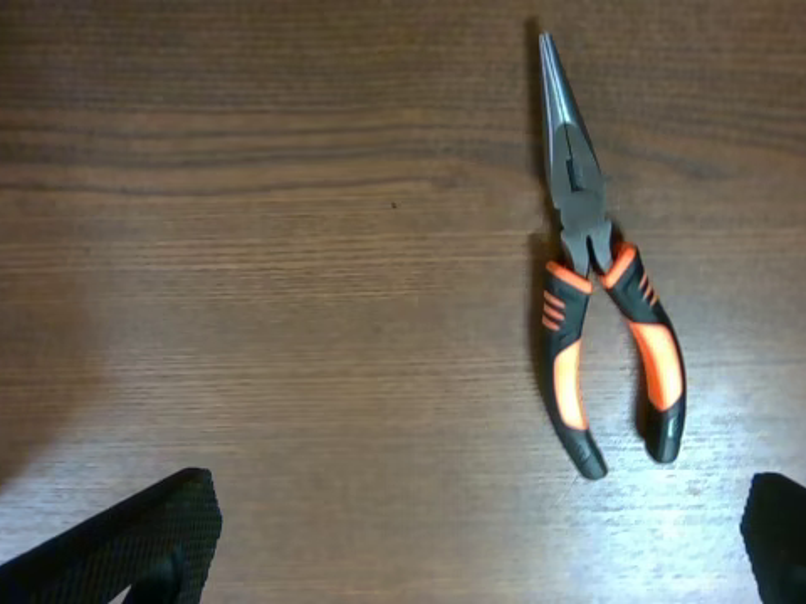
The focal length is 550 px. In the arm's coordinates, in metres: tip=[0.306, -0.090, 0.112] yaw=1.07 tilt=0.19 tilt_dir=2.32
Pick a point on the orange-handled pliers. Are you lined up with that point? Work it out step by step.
Orange-handled pliers: pixel (573, 170)
Going straight down, the gripper lands at: (463, 312)
Offset right in the image: about 0.037 m
Offset up in the image: about 0.055 m
Image right, in the arm's axes = (cos(yaw), sin(yaw)) = (cos(1.07), sin(1.07)) = (0.480, 0.877)
Image up, in the arm's axes = (-sin(yaw), cos(yaw)) = (-0.877, 0.480)
Move = offset right * image right + offset up * image up = 0.037 * (0.480, 0.877) + 0.055 * (-0.877, 0.480) = (-0.030, 0.059) m
New position = tip + move = (0.306, -0.090) + (-0.030, 0.059) = (0.276, -0.031) m
Distance to move = sqrt((-0.030)^2 + 0.059^2) = 0.066 m
Lined up (within 0.02 m)? 0.066 >= 0.02, so no
